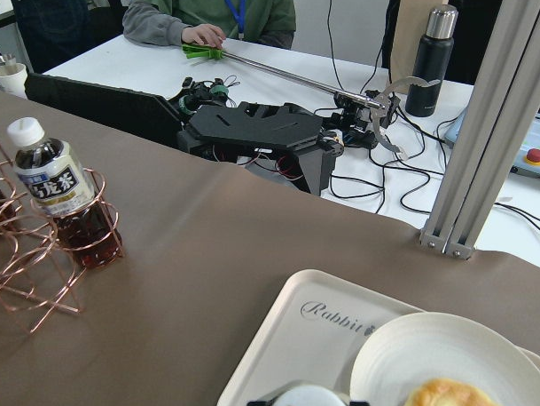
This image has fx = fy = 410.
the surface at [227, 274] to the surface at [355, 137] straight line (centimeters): 47.5
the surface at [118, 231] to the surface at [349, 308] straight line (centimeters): 34.5
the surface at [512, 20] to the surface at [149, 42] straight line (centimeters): 121.4
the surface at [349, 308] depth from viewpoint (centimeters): 49.2
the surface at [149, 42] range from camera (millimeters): 1339
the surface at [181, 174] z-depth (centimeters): 69.0
